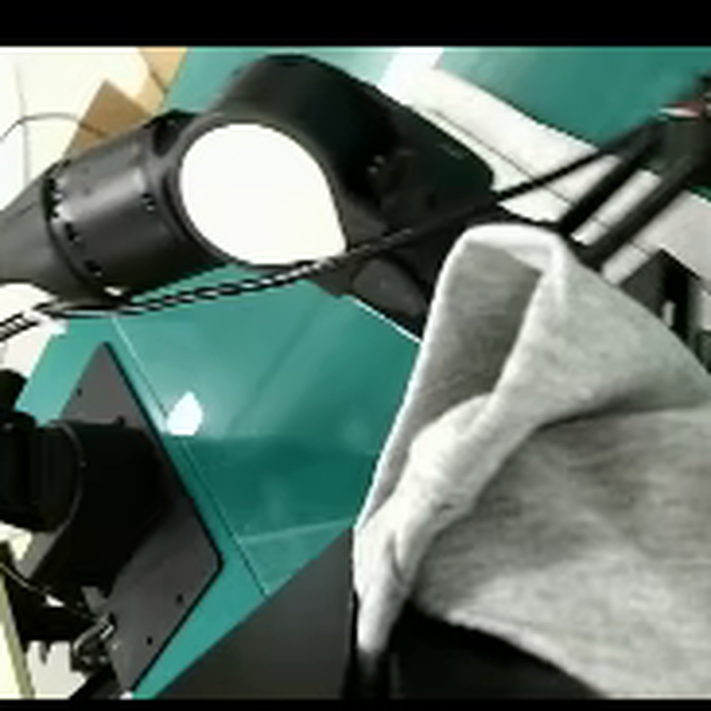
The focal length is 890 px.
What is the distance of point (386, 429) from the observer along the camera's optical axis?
1.847 ft

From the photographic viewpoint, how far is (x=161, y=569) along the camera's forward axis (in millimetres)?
705

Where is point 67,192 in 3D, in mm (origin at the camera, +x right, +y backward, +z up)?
(-130, -404, 73)

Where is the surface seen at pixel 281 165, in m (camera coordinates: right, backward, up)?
(-0.027, -0.334, 0.070)

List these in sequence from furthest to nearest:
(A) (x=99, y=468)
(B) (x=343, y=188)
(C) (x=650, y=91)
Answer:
(A) (x=99, y=468) > (C) (x=650, y=91) > (B) (x=343, y=188)

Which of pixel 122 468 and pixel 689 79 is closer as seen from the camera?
pixel 689 79

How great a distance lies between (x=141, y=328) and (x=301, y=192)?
467 millimetres

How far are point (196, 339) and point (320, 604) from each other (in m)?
0.60

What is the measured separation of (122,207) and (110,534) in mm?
403

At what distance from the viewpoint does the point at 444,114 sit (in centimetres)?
54.9

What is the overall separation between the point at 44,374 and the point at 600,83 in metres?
0.62

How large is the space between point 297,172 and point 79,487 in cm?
43.8

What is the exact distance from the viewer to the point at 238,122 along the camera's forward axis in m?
0.33

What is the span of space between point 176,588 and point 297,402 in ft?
0.63

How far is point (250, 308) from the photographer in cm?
67.1

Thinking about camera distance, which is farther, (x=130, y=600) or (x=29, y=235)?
(x=130, y=600)

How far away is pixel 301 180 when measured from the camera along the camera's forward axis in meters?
0.33

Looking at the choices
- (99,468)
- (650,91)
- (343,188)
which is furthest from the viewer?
(99,468)

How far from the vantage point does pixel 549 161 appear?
19.34 inches

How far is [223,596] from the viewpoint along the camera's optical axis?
25.77 inches

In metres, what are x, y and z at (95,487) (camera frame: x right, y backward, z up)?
(-0.207, -0.695, -0.105)

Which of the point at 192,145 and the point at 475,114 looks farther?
the point at 475,114

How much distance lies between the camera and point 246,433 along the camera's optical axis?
657 millimetres
